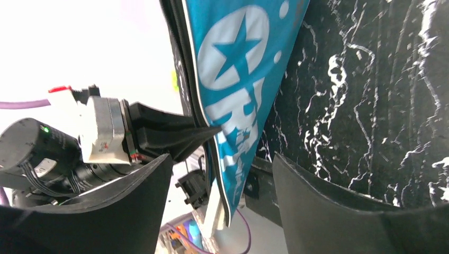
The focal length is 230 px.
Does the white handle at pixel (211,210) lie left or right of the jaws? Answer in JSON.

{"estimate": "left"}

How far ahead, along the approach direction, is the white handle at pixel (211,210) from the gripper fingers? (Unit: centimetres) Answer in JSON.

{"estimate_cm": 10.1}

